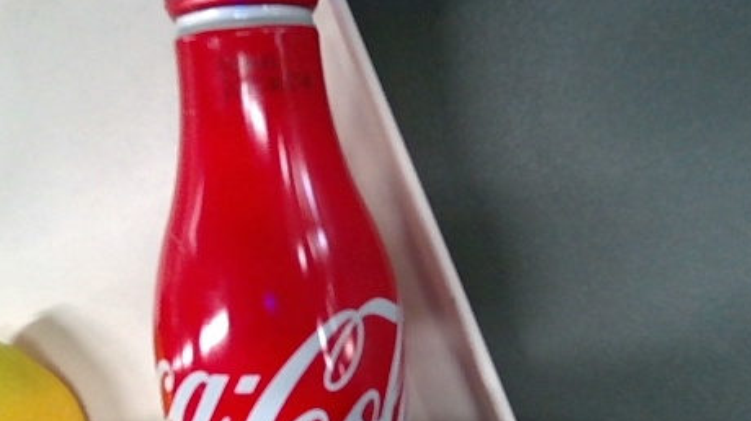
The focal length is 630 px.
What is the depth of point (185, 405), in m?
0.104
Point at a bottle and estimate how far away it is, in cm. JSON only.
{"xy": [270, 345], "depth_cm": 9.7}
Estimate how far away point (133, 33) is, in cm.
16.7
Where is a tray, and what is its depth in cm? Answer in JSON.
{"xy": [49, 132], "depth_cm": 18.2}
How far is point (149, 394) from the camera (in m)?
0.191
